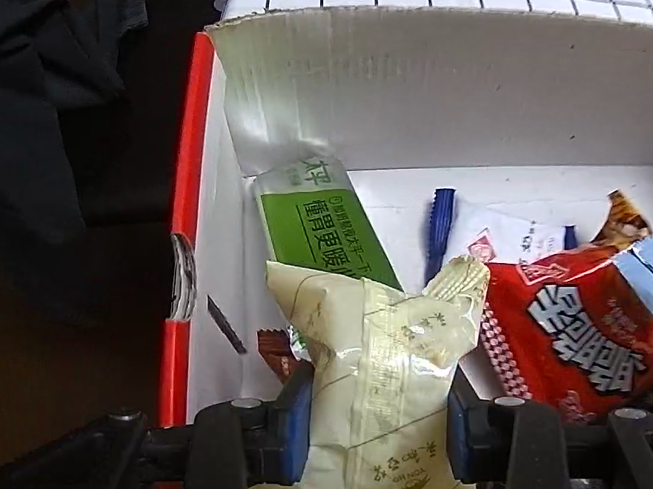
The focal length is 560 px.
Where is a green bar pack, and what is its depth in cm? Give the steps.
Position in the image: (324, 218)
Edge pixels: (273, 257), (365, 213)
Span in the image = √((365 - 273)² + (257 - 213)²) = 102 px
Real span ≈ 4.5 cm
Depth = focal length · real span / span in the image = 560 · 4.5 / 102 = 24.7 cm
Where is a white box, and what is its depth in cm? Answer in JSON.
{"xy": [457, 85], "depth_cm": 24.7}
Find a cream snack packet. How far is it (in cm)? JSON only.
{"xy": [376, 381], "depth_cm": 12.9}
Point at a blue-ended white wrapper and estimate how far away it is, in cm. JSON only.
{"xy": [457, 226], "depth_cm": 26.8}
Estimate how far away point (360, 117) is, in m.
0.262
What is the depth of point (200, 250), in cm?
17.7
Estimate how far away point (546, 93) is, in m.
0.254
